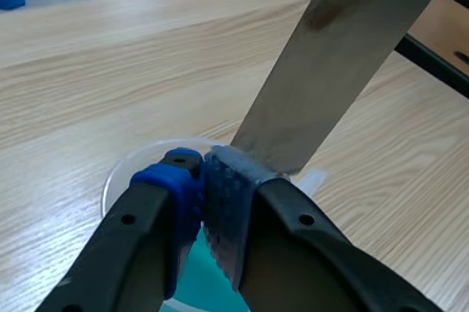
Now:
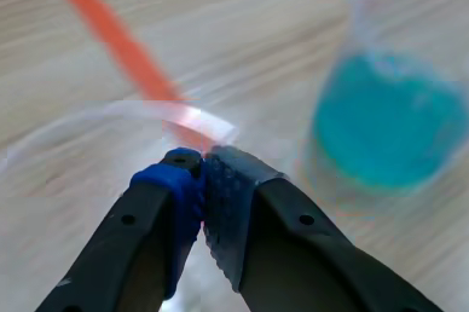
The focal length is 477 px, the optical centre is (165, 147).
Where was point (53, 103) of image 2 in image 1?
out of view
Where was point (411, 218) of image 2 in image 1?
out of view
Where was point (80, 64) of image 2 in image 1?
out of view
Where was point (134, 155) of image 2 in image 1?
out of view
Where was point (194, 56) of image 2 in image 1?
out of view
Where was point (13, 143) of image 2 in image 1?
out of view
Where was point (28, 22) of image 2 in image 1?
out of view
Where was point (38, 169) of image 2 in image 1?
out of view
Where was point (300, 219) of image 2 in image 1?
on the gripper
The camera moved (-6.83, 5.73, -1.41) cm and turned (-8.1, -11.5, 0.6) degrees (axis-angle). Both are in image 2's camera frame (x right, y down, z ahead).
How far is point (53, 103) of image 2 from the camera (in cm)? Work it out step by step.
In image 1: out of view, so can't triangulate
Estimated depth ≈ 27.9 cm
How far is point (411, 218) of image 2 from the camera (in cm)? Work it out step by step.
In image 1: out of view, so can't triangulate
Estimated depth ≈ 25.0 cm
